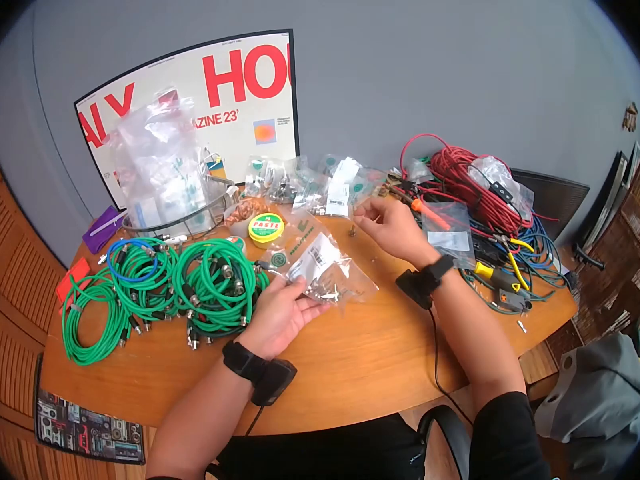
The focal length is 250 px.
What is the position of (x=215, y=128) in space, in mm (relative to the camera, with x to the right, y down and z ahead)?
(-250, -274, 512)

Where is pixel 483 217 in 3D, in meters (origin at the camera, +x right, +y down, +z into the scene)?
(0.379, -0.056, 0.477)

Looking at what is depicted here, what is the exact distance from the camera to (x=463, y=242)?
467 mm

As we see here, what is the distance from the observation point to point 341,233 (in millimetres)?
514

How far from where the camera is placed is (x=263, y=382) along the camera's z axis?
0.867ft

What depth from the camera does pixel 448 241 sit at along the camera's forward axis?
481mm

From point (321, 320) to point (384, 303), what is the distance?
4.49 inches

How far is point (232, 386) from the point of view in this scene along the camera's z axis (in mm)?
249

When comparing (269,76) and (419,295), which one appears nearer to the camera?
(419,295)

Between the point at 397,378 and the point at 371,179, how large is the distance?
18.20 inches

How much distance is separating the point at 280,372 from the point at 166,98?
0.579m

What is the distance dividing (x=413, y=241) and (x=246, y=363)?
0.929ft

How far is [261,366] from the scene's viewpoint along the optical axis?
0.886ft

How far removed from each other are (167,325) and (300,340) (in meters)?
0.243

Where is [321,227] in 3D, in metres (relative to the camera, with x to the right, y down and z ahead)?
(0.003, -0.020, 0.376)

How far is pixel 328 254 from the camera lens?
0.364 meters

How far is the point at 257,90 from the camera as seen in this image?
0.469 meters

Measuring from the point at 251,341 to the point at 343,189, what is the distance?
1.361 ft

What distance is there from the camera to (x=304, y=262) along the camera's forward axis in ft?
1.257
